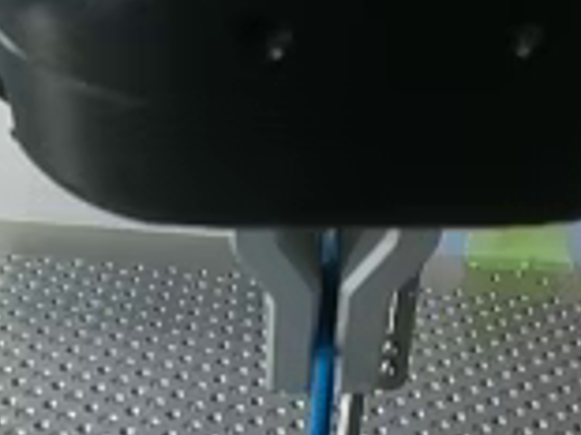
Query: What's the depth of the surface at (50, 208) in this frame?
Result: 1258 mm
Query: From this vantage point, how far off is the surface at (399, 354)?
Result: 358 mm
Query: Q: distance between the surface at (189, 421) and the surface at (399, 354)?
Result: 205 mm
Query: Compared with the surface at (35, 418), is the surface at (519, 343) closer to the camera?
Result: no
